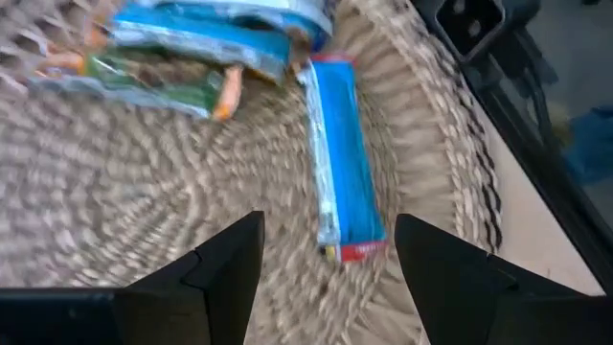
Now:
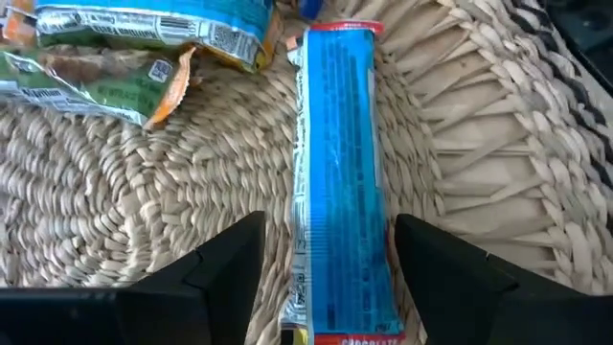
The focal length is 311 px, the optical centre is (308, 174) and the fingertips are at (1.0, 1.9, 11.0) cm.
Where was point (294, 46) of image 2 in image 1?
[299, 70]
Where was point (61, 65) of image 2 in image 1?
[143, 71]
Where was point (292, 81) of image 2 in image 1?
[303, 93]
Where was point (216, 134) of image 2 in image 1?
[251, 127]
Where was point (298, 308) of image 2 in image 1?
[328, 233]
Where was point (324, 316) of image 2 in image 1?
[346, 234]
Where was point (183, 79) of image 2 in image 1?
[233, 86]
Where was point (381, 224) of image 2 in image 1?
[372, 188]
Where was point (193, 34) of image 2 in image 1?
[242, 56]
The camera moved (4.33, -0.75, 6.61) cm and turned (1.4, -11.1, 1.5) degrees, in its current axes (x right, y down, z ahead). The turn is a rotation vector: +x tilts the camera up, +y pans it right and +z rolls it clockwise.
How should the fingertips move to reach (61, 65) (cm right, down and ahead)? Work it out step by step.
Match in image 1: (143, 71)
Lens distortion: small
Corrected for the turn = (143, 71) rotated by (-1.4, 11.1, -1.5) degrees = (212, 90)
Disparity in x = 212 - 61 = 151 px
Pixels from centre = 212 - 308 = -96 px
Depth = (focal length × move right - pixels from centre × move ahead) / disparity = (311 × 4.33 - (-96) × 6.61) / 151 = (1346.63 - (-634.56)) / 151 = 1981.19 / 151 = 13.1 cm
Right of the camera = (x - centre x) × depth / focal length = (61 - 308) × 13.1 / 311 = -10.4 cm
Down from the camera = (y - centre y) × depth / focal length = (65 - 174) × 13.1 / 311 = -4.6 cm
Offset = (right, down, depth) - fingertips = (-10.4, -4.6, 13.1) - (1.0, 1.9, 11.0) = (-11.4, -6.5, 2.1) cm
If I closed now, would that point be between the fingertips? no
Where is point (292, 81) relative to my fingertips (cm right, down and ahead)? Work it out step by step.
Match in image 1: (303, 93)
Lens distortion: small
Corrected for the turn = (303, 93) rotated by (-1.4, 11.1, -1.5) degrees = (362, 99)
Disparity in x = 362 - 292 = 70 px
Pixels from centre = 362 - 308 = 54 px
Depth = (focal length × move right - pixels from centre × move ahead) / disparity = (311 × 4.33 - 54 × 6.61) / 70 = (1346.63 - 356.94) / 70 = 989.69 / 70 = 14.1 cm
Right of the camera = (x - centre x) × depth / focal length = (292 - 308) × 14.1 / 311 = -0.7 cm
Down from the camera = (y - centre y) × depth / focal length = (81 - 174) × 14.1 / 311 = -4.2 cm
Offset = (right, down, depth) - fingertips = (-0.7, -4.2, 14.1) - (1.0, 1.9, 11.0) = (-1.7, -6.1, 3.1) cm
If I closed now, would that point be between the fingertips? no
